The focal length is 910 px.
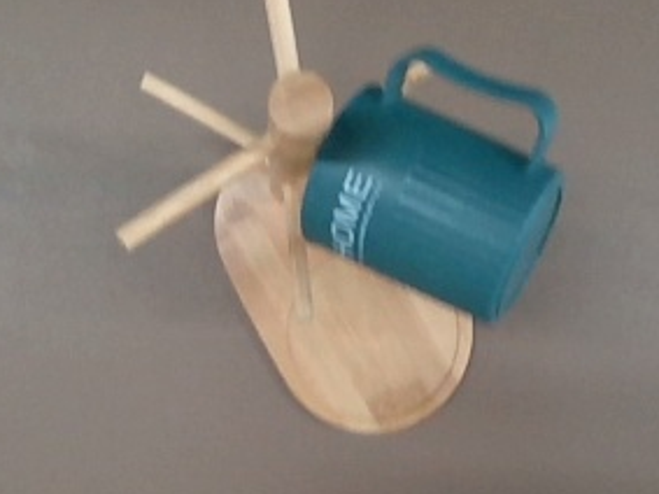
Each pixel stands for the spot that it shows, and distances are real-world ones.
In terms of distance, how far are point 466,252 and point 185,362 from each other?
0.971 feet

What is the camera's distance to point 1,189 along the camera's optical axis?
0.616m

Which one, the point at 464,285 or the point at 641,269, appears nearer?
the point at 464,285

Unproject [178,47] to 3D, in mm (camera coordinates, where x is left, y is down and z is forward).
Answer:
(102, -134, 630)

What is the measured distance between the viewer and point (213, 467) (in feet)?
2.028

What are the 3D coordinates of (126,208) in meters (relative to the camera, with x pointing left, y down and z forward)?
(0.137, -0.025, 0.622)

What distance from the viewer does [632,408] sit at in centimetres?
64.3

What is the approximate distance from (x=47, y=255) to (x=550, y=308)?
0.352 m

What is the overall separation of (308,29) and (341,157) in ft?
0.888

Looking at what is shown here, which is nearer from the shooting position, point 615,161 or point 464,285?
point 464,285

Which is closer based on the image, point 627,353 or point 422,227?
point 422,227

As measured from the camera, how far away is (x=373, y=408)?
619 millimetres

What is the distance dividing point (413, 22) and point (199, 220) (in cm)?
20.3

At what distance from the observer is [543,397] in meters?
0.638

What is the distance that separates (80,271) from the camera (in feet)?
2.026

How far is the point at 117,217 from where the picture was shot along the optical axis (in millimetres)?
621

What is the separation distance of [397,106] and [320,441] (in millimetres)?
299

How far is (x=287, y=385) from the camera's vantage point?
0.618 meters

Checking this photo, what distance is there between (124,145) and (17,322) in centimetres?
14.0

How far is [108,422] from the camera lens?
614mm

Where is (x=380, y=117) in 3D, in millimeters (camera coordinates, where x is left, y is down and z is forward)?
(-22, -55, 396)
